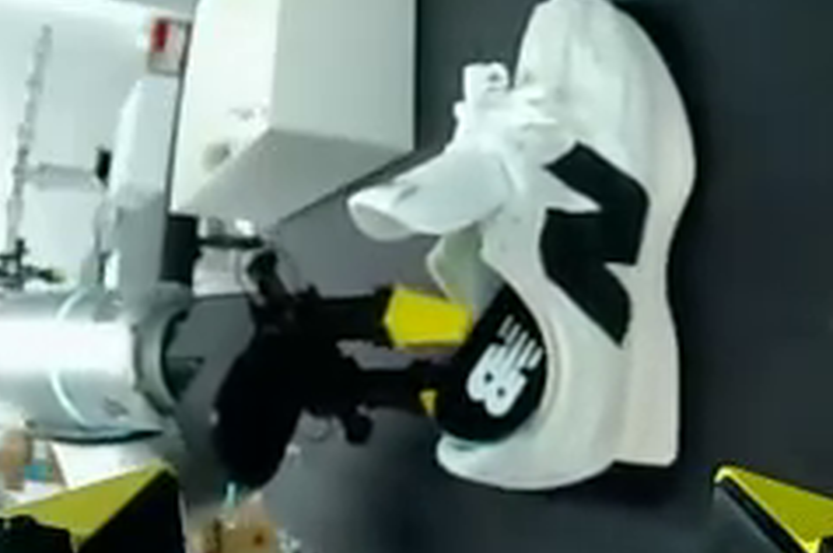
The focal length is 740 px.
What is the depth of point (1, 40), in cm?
424.3
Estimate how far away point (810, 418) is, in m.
0.31
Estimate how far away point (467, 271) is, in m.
0.40
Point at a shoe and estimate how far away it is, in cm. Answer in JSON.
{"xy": [558, 190], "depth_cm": 37.6}
